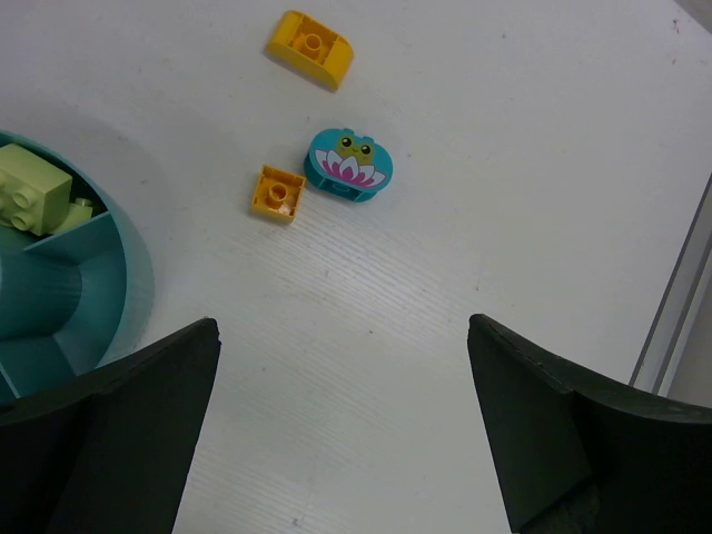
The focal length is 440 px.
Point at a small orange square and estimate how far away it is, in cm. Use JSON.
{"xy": [278, 194], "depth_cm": 32.1}
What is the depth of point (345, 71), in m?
0.344
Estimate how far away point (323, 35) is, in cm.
33.4
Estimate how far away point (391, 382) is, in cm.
34.3
